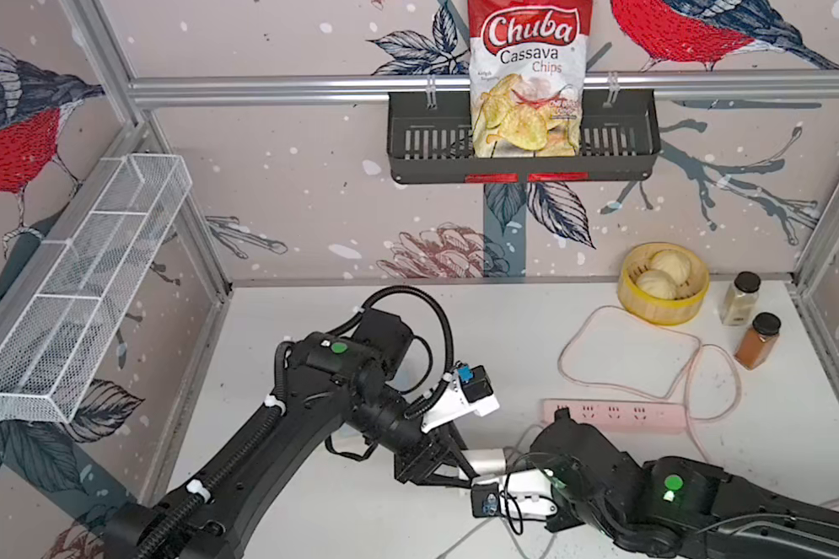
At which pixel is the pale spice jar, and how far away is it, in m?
(737, 308), 1.118 m
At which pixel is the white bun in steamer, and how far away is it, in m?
(668, 270), 1.173 m
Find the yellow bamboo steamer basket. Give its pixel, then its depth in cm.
(664, 284), 112.8 cm
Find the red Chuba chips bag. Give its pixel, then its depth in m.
(528, 36), 0.863 m
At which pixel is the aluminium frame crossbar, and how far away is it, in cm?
(737, 88), 94.4 cm
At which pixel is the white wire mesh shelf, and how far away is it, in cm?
(45, 357), 72.1 cm
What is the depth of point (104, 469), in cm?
90.9
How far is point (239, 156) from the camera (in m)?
1.076
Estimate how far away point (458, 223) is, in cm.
119.8
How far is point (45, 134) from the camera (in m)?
0.801
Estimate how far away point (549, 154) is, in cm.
89.0
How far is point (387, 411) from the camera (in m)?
0.670
